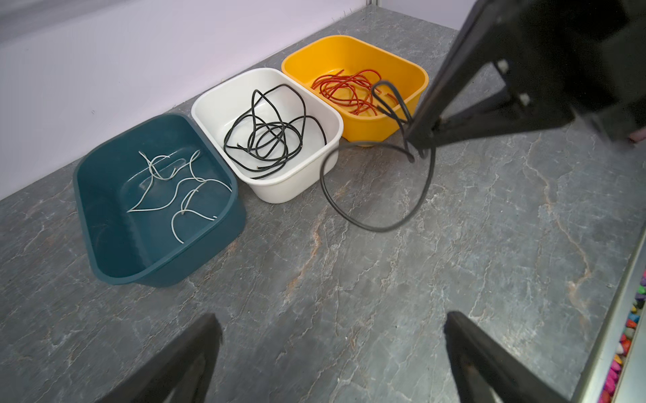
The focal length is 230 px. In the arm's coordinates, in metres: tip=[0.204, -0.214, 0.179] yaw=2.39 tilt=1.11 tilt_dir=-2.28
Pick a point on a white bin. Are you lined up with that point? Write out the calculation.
White bin: at (216, 109)
Where the gripper would land if lowered straight down: (338, 358)
Error right in the picture ≈ -0.201 m
Error up in the picture ≈ 0.346 m
Picture right, in the arm's axes = (cos(yaw), sin(yaw)) = (cos(2.39), sin(2.39)) = (-0.731, 0.683)
Picture up, in the arm's axes = (-sin(yaw), cos(yaw)) = (-0.683, -0.731)
Move = error right × picture right + error up × picture up = -0.201 × (-0.731, 0.683) + 0.346 × (-0.683, -0.731) = (-0.089, -0.390) m
Target = tip + move = (0.204, -0.214) + (-0.089, -0.390) = (0.115, -0.604) m
Length of the move = √((-0.089)² + (-0.390)²) = 0.400 m
Lined up (within 0.02 m)? 0.400 ≥ 0.02, so no
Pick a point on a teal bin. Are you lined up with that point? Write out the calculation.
Teal bin: at (135, 252)
Where the gripper would land if lowered straight down: (338, 358)
Error right in the picture ≈ -0.263 m
Error up in the picture ≈ 0.111 m
Picture right, in the arm's axes = (cos(yaw), sin(yaw)) = (cos(2.39), sin(2.39)) = (-0.731, 0.683)
Picture up, in the arm's axes = (-sin(yaw), cos(yaw)) = (-0.683, -0.731)
Move = error right × picture right + error up × picture up = -0.263 × (-0.731, 0.683) + 0.111 × (-0.683, -0.731) = (0.116, -0.261) m
Target = tip + move = (0.204, -0.214) + (0.116, -0.261) = (0.320, -0.475) m
Length of the move = √(0.116² + (-0.261)²) = 0.286 m
Lined up (within 0.02 m)? 0.286 ≥ 0.02, so no
